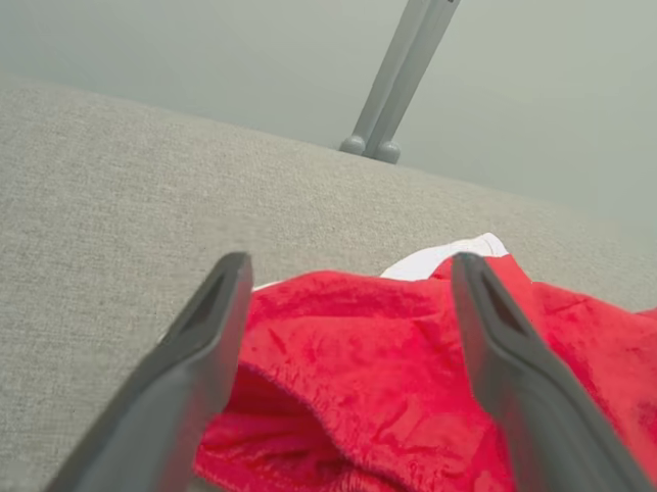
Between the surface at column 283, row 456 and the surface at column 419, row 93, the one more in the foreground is the surface at column 283, row 456.
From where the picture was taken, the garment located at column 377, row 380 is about 8.5 in away.
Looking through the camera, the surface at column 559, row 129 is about 33.1 in away.
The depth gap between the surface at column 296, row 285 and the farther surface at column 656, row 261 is 10.6 in.
